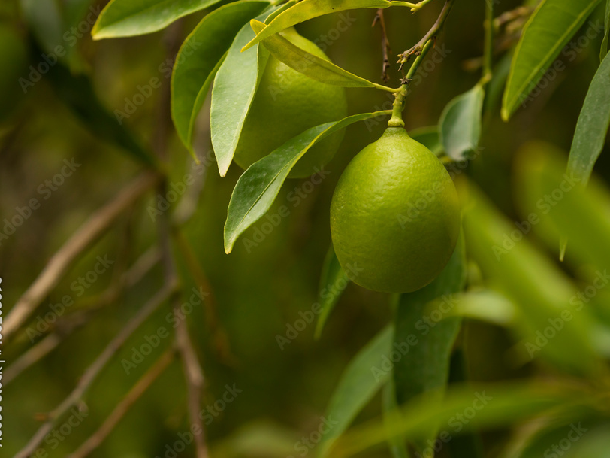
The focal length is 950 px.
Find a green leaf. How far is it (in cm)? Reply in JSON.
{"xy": [427, 338], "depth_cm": 42.4}
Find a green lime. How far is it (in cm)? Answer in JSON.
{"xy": [394, 216], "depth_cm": 34.7}
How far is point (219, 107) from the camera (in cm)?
34.5
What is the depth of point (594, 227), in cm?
29.7
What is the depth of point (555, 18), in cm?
35.7
